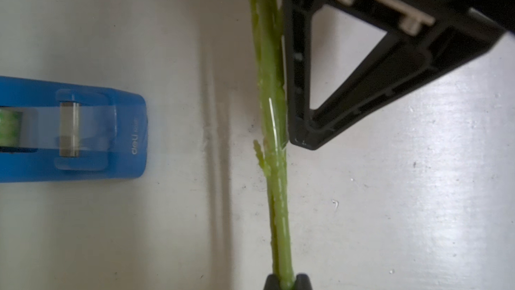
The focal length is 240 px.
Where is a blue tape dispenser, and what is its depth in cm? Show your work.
Location: (62, 128)
Edge pixels: (49, 82), (49, 180)
Apparent size = 180 - 82 = 98 px
Real size ~ 5.0 cm
Depth = focal length * real size / apparent size = 240 * 5.0 / 98 = 12.2 cm
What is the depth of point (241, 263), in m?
0.154
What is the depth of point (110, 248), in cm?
16.0
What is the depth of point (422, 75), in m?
0.072
